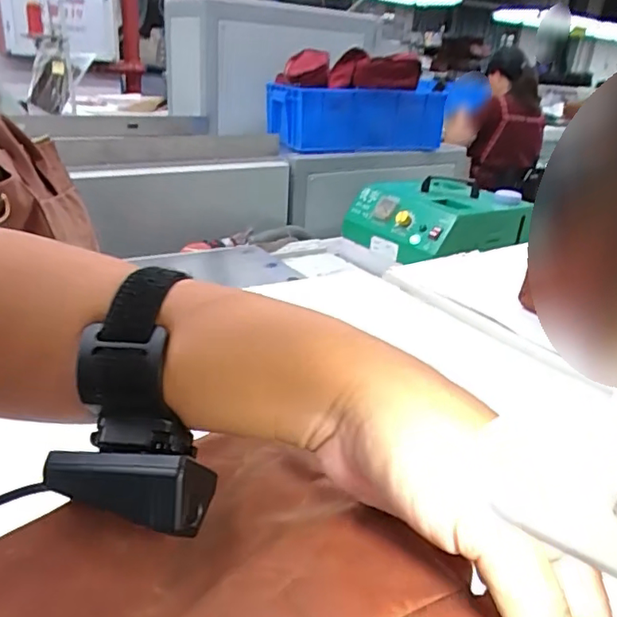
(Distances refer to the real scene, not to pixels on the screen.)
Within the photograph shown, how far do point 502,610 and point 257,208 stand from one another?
123.5 centimetres

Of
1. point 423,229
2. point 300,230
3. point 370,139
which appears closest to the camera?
point 423,229

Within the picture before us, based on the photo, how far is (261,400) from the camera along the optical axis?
0.221 m

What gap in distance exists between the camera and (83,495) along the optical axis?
0.238m

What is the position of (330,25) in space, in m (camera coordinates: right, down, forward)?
(0.076, -0.986, 1.944)

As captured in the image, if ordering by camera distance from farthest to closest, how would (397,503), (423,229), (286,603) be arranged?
1. (423,229)
2. (286,603)
3. (397,503)

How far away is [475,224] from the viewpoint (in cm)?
123.9

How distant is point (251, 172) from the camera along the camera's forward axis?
128.1 centimetres

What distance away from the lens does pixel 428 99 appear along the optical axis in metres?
1.626

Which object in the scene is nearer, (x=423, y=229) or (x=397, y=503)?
(x=397, y=503)

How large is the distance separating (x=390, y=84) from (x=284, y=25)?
54.0 centimetres

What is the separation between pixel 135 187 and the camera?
3.937 feet

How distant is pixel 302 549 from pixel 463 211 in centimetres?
109.8

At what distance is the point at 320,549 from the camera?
221 millimetres

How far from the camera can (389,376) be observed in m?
0.201

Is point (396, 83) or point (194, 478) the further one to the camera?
point (396, 83)

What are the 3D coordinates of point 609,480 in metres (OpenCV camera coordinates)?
(0.054, 0.031, 0.101)

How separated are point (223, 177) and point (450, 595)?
1163 mm

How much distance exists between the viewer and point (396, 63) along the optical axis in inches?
64.56

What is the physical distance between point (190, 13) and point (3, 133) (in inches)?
53.39

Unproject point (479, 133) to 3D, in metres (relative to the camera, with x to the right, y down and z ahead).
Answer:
(0.809, -0.827, 2.639)

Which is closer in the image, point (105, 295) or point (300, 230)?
point (105, 295)

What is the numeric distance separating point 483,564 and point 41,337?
0.191m
